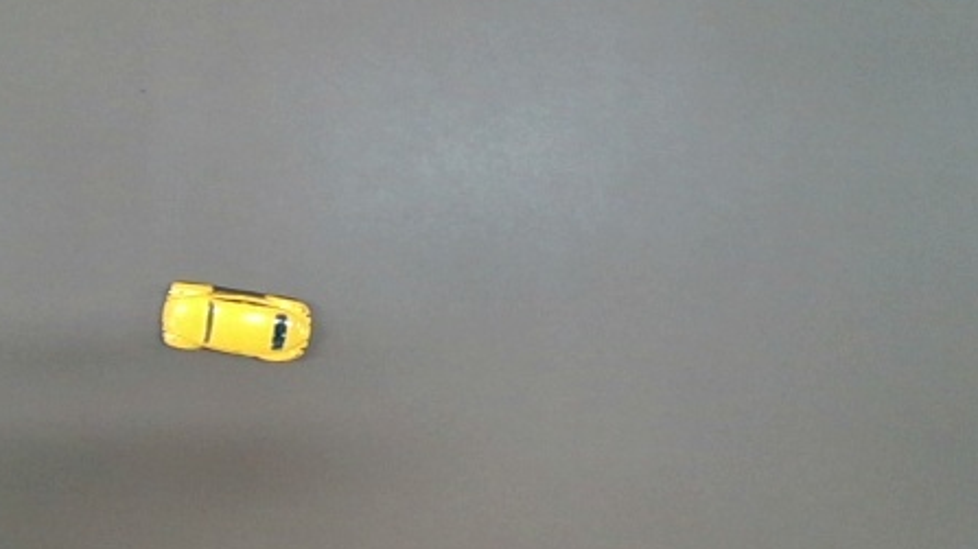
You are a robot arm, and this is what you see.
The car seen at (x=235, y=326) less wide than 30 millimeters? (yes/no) No
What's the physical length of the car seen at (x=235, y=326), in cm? 10.4 centimeters
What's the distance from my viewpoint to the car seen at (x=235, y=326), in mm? 585 millimeters
